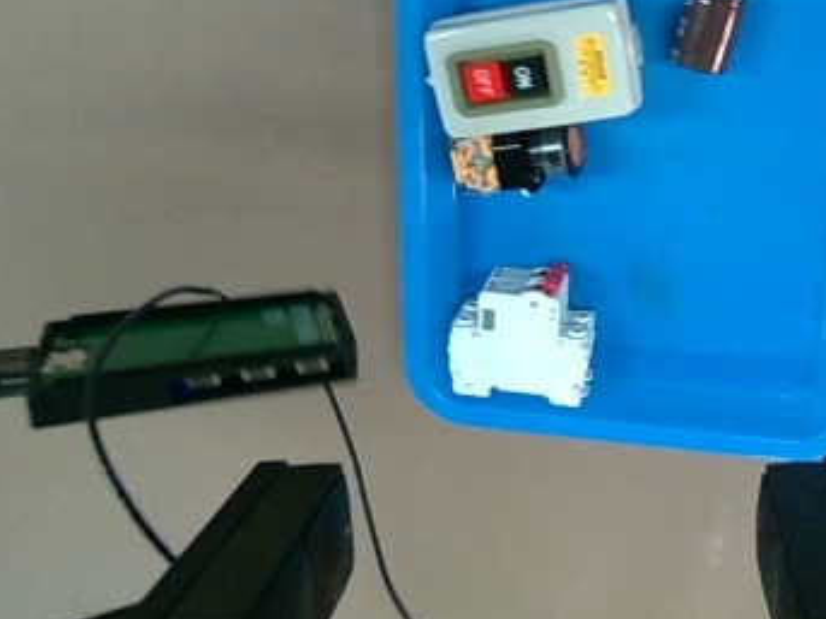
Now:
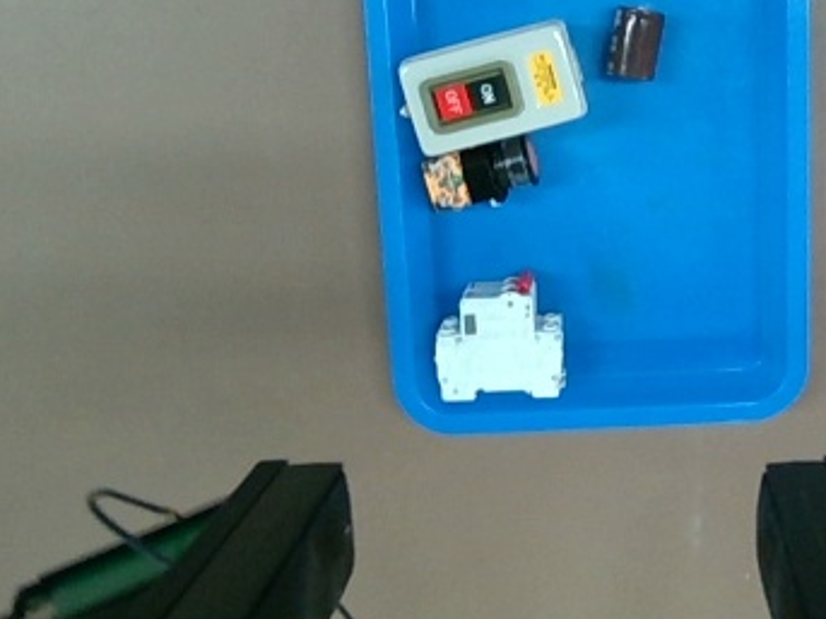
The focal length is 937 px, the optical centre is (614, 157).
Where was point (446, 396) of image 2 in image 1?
[458, 388]
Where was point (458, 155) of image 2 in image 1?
[488, 138]
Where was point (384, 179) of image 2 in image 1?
[405, 148]
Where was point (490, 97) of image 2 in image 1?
[526, 81]
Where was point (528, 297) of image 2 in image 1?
[555, 299]
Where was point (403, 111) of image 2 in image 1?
[428, 82]
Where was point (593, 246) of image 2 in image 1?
[636, 245]
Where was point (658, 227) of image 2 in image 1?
[713, 234]
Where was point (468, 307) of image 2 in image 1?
[488, 301]
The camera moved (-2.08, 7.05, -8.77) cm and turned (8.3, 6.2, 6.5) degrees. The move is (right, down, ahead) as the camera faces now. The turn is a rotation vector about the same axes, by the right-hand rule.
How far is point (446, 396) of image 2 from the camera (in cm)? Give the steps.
In image 1: (458, 388)
Lens distortion: small
With the camera's turn undone = (458, 388) rotated by (-8.3, -6.2, -6.5) degrees = (378, 570)
Disparity in y = 570 − 396 = 174 px
Pixels from centre = 570 − 157 = 413 px
Depth = (focal length × move down − pixels from centre × move ahead) / disparity = (937 × 7.05 − 413 × (-8.77)) / 174 = (6605.85 − (-3622.01)) / 174 = 10227.86 / 174 = 58.8 cm
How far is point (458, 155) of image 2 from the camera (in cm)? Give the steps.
In image 1: (488, 138)
Lens distortion: small
With the camera's turn undone = (488, 138) rotated by (-8.3, -6.2, -6.5) degrees = (388, 296)
Disparity in y = 296 − 155 = 141 px
Pixels from centre = 296 − 157 = 139 px
Depth = (focal length × move down − pixels from centre × move ahead) / disparity = (937 × 7.05 − 139 × (-8.77)) / 141 = (6605.85 − (-1219.03)) / 141 = 7824.88 / 141 = 55.5 cm
